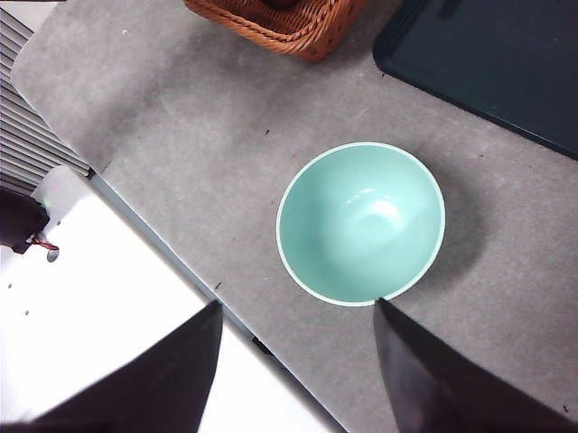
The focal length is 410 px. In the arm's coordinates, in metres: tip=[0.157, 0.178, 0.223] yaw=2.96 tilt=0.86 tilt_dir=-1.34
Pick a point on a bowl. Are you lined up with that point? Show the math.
Bowl: at (361, 221)
Where the gripper would land if lowered vertically: (415, 356)
Offset right in the image ≈ -0.031 m
Offset up in the image ≈ 0.105 m
Image right, in the arm's axes = (cos(yaw), sin(yaw)) = (cos(2.96), sin(2.96)) = (-0.984, 0.181)
Image up, in the arm's axes = (-sin(yaw), cos(yaw)) = (-0.181, -0.984)
Move = offset right × image right + offset up × image up = -0.031 × (-0.984, 0.181) + 0.105 × (-0.181, -0.984) = (0.011, -0.109) m
Goal = tip + move = (0.157, 0.178) + (0.011, -0.109) = (0.168, 0.069) m
Distance to move = √(0.011² + (-0.109)²) = 0.110 m
Lined up (within 0.02 m)? 0.110 ≥ 0.02, so no
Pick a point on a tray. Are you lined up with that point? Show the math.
Tray: at (488, 63)
Where the gripper would land if lowered vertically: (415, 356)
Offset right in the image ≈ 0.084 m
Offset up in the image ≈ 0.226 m
Image right, in the arm's axes = (cos(yaw), sin(yaw)) = (cos(2.96), sin(2.96)) = (-0.984, 0.181)
Image up, in the arm's axes = (-sin(yaw), cos(yaw)) = (-0.181, -0.984)
Move = offset right × image right + offset up × image up = 0.084 × (-0.984, 0.181) + 0.226 × (-0.181, -0.984) = (-0.124, -0.207) m
Goal = tip + move = (0.157, 0.178) + (-0.124, -0.207) = (0.033, -0.029) m
Distance to move = √((-0.124)² + (-0.207)²) = 0.241 m
Lined up (within 0.02 m)? 0.241 ≥ 0.02, so no
